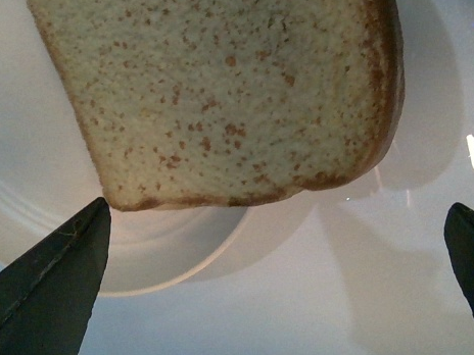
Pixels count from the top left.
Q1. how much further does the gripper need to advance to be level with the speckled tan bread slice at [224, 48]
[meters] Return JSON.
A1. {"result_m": 0.047}

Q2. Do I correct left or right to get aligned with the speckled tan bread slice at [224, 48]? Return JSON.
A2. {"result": "left"}

